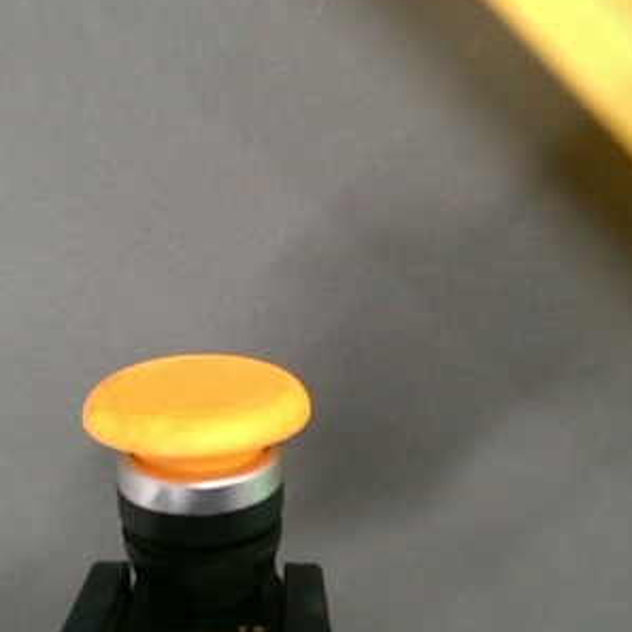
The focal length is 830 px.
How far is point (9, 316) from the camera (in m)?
0.212
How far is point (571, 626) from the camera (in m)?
0.243
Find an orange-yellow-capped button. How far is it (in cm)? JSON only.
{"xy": [196, 416], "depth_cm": 13.3}
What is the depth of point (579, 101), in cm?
20.1
